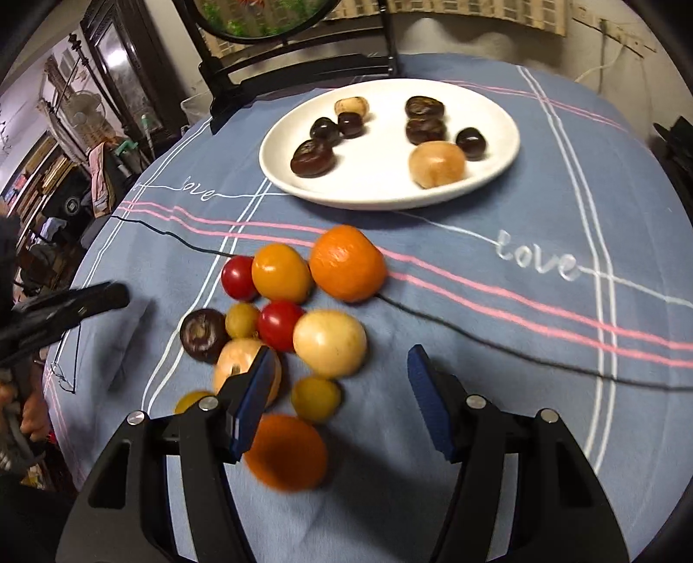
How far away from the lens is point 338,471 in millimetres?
116

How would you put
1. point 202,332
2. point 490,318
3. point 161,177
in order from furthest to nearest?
1. point 161,177
2. point 202,332
3. point 490,318

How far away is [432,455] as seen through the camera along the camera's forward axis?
0.360 feet

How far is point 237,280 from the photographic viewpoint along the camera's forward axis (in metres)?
0.17

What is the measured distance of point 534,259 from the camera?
0.15 metres

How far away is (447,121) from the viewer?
0.23 meters

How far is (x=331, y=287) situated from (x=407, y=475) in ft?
0.36

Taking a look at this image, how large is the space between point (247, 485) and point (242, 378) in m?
0.09

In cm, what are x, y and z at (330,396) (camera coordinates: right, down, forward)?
(-0.7, 5.8, 12.7)

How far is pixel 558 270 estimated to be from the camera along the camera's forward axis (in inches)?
5.36

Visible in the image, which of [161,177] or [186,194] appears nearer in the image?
[186,194]

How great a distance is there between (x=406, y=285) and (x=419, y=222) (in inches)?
2.07

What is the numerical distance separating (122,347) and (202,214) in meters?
0.17

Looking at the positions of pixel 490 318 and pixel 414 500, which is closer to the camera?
pixel 414 500

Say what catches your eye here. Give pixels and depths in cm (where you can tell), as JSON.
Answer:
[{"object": "small yellow fruit", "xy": [315, 399], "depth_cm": 12.6}, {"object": "plate", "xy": [381, 191]}]

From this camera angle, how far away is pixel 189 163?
35.2 centimetres

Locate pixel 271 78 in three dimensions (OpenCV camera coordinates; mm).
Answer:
(-131, -371, 365)

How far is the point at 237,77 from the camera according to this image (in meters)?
0.96
